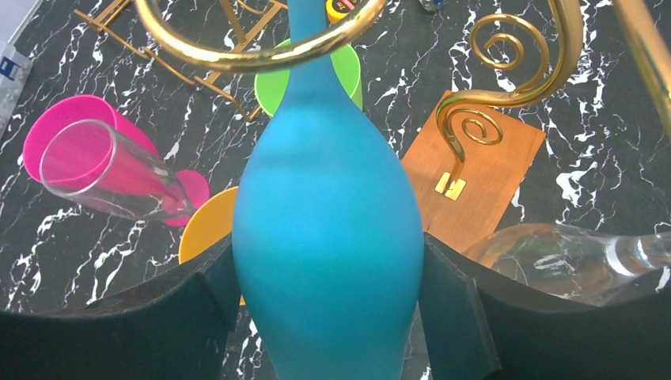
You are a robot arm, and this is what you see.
### Which has the larger distance to the camera, the spot at pixel (475, 205) or the spot at pixel (443, 359)?
the spot at pixel (475, 205)

### Let me know the depth of the spot at pixel (258, 194).
10.1 cm

### What depth does the camera see the spot at pixel (411, 58) at?
45.1 cm

### Does the spot at pixel (108, 60) sit beyond the 38 cm mark from the camera? (Y/N)
Y

### From this vantage point, how far off is the spot at pixel (417, 264)?
11.4 cm

